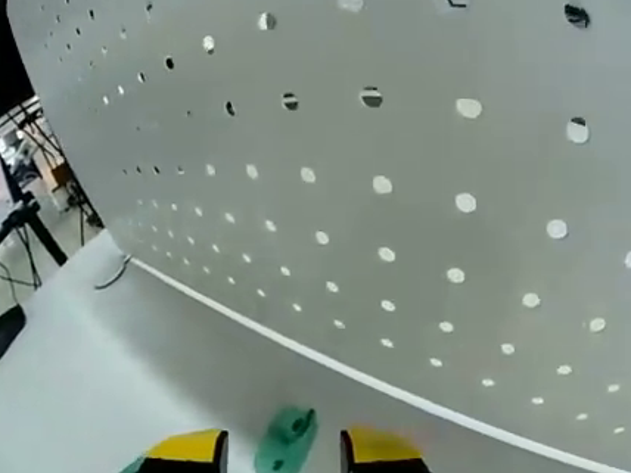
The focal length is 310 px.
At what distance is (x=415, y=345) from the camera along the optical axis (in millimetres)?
122

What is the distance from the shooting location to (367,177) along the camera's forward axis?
89 millimetres

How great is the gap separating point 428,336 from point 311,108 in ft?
0.307

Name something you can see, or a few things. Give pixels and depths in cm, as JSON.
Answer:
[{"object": "pegboard", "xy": [441, 173], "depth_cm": 7.5}, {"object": "green hook", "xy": [286, 445], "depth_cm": 13.8}]

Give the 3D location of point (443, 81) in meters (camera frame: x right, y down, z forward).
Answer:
(0.029, -0.036, 0.060)

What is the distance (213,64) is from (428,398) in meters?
0.178

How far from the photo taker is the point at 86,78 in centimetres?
13.7

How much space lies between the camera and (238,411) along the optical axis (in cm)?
16.3

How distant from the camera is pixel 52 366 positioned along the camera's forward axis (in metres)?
0.210

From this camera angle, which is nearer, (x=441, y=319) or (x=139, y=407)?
(x=441, y=319)

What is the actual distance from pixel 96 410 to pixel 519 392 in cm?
27.6

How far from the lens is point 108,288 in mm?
296

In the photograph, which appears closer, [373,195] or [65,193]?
[373,195]

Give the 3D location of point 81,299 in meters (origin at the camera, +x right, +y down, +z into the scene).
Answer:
(-0.278, 0.066, 0.291)

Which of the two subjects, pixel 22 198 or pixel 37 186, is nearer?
pixel 22 198

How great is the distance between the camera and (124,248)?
1.033 feet

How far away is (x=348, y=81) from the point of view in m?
0.073

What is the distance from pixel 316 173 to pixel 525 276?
71 mm
